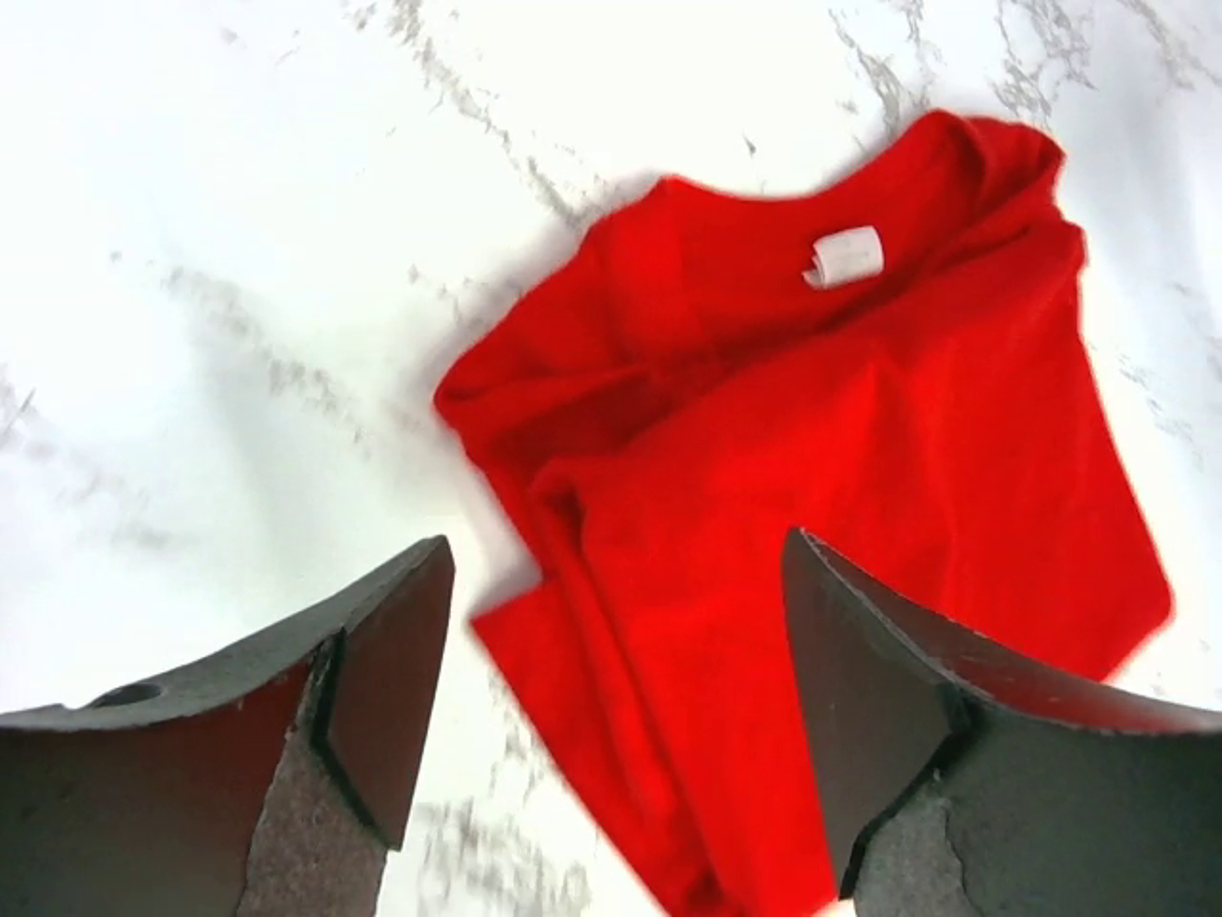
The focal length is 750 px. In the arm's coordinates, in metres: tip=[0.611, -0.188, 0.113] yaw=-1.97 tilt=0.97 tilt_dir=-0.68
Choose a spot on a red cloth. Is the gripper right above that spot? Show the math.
Red cloth: pixel (676, 402)
Spot straight below the gripper: (509, 533)
Offset right in the image ~ 0.052 m
Offset up in the image ~ 0.041 m
Image right, in the arm's axes = (cos(yaw), sin(yaw)) = (cos(-1.97), sin(-1.97)) = (-0.389, -0.921)
Image up, in the arm's axes = (-sin(yaw), cos(yaw)) = (0.921, -0.389)
Move = offset right * image right + offset up * image up = 0.052 * (-0.389, -0.921) + 0.041 * (0.921, -0.389) = (0.018, -0.064) m
Goal = tip + move = (0.611, -0.188) + (0.018, -0.064) = (0.629, -0.252) m
Distance to move = sqrt(0.018**2 + (-0.064)**2) = 0.066 m
Lined up (within 0.02 m)? 0.066 >= 0.02, so no
